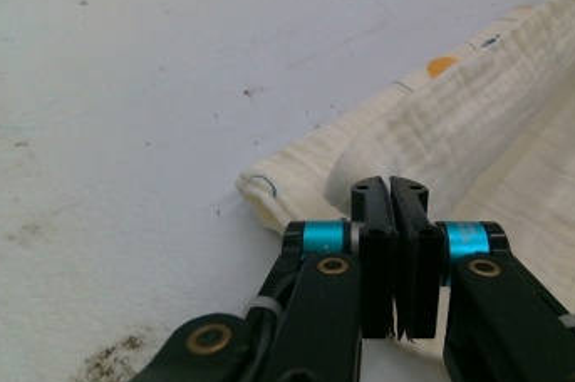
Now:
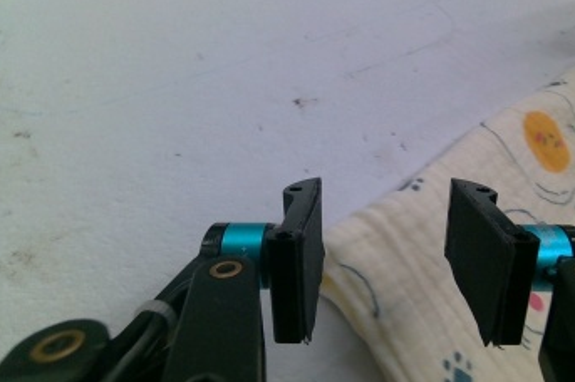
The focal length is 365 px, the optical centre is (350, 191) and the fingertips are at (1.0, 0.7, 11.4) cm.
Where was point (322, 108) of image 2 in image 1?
[269, 94]
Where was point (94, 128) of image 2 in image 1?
[78, 132]
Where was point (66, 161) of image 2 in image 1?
[57, 159]
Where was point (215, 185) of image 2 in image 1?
[179, 162]
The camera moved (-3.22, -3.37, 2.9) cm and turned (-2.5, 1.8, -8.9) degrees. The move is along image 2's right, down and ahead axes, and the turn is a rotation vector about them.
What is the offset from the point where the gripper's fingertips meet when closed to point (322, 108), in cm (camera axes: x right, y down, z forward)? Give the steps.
In image 1: (269, 94)
Lens distortion: small
With the camera's turn undone = (269, 94) rotated by (2.5, -1.8, 8.9) degrees = (273, 63)
Parallax in x = 273 - 322 = -49 px
Pixels from centre = 273 - 350 = -77 px
Depth = (focal length × move right - pixels from centre × move ahead) / parallax = (365 × (-3.22) - (-77) × 2.9) / (-49) = (-1175.3 - (-223.3)) / (-49) = -952 / (-49) = 19.4 cm
Right of the camera = (x - centre x) × depth / focal length = (322 - 350) × 19.4 / 365 = -1.5 cm
Down from the camera = (y - centre y) × depth / focal length = (108 - 191) × 19.4 / 365 = -4.4 cm
From the fingertips = (right, down, depth) - fingertips = (-1.5, -4.4, 19.4) - (1.0, 0.7, 11.4) = (-2.5, -5.1, 8.0) cm
Between the fingers? no
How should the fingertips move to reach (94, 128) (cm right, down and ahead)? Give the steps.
In image 1: (78, 132)
Lens distortion: small
With the camera's turn undone = (78, 132) rotated by (2.5, -1.8, 8.9) degrees = (71, 70)
Parallax in y = 70 - 128 = -58 px
Pixels from centre = 70 - 191 = -121 px
Depth = (focal length × move down - pixels from centre × move ahead) / parallax = (365 × (-3.37) - (-121) × 2.9) / (-58) = (-1230.05 - (-350.9)) / (-58) = -879.15 / (-58) = 15.2 cm
Right of the camera ≈ -10.8 cm
Down from the camera ≈ -2.7 cm
From the fingertips = (right, down, depth) - fingertips = (-10.8, -2.7, 15.2) - (1.0, 0.7, 11.4) = (-11.8, -3.4, 3.8) cm
Between the fingers? no
